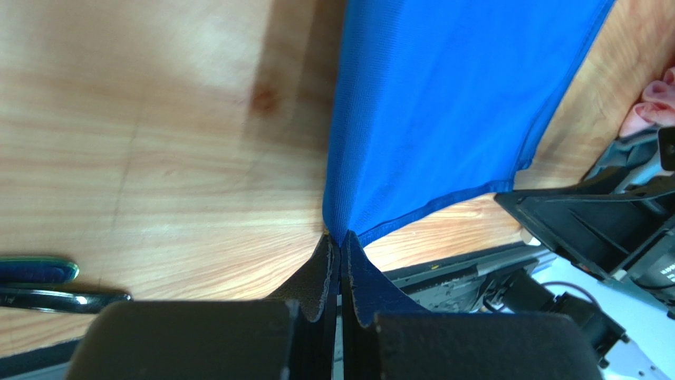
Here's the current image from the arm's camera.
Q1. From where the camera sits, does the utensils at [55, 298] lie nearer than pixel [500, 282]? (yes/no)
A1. Yes.

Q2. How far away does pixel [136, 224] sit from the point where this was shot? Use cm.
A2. 13 cm.

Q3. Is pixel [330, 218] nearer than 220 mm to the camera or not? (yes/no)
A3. Yes.

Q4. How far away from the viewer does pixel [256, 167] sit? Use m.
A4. 0.15 m.

